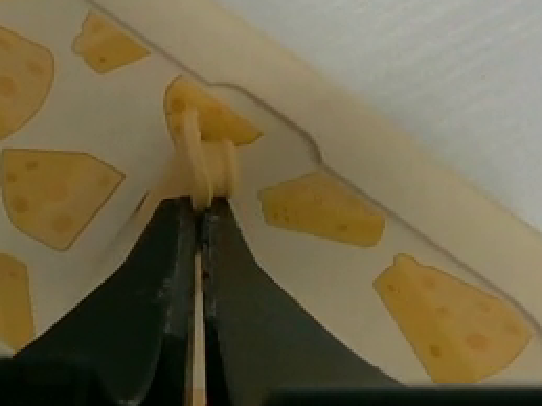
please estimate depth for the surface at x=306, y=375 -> 78 millimeters.
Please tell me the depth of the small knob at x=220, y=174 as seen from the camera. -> 174 millimeters.
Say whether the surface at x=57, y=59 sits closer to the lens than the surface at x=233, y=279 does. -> No.
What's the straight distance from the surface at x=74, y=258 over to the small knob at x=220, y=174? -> 37 millimeters.
